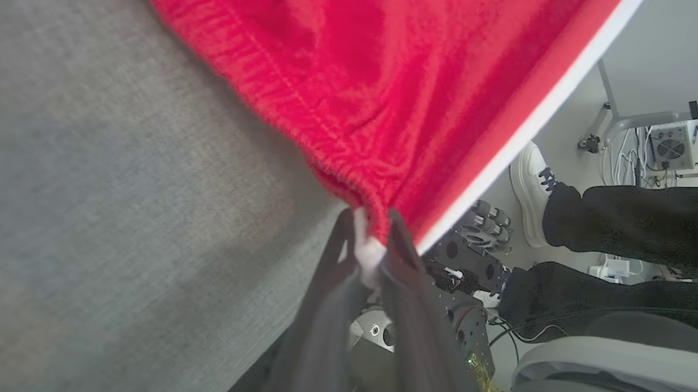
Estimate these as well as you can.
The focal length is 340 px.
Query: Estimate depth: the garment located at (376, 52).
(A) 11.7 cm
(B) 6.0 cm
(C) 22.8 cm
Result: (A)
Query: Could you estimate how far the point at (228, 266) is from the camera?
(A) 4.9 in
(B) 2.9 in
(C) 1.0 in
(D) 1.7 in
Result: (A)
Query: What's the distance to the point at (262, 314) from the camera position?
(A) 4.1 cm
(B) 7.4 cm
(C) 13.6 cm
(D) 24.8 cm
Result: (C)
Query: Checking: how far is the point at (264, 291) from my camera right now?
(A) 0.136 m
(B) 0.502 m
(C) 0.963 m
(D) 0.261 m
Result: (A)
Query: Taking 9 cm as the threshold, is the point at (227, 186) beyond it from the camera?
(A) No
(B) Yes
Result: (B)
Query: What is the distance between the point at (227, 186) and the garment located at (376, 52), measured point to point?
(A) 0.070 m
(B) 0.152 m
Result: (A)
